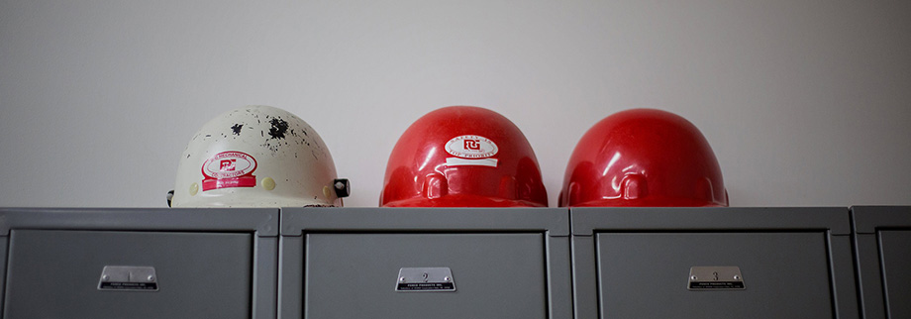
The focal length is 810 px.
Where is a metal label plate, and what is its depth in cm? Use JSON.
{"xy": [129, 278], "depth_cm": 98.9}
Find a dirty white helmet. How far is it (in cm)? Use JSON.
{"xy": [257, 162], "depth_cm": 108.5}
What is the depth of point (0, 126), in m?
1.349
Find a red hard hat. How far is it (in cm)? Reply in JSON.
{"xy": [644, 164], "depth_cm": 109.9}
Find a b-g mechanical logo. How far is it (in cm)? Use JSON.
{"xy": [471, 152], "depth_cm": 109.4}
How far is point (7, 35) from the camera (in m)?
1.378
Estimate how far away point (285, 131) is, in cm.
112.7
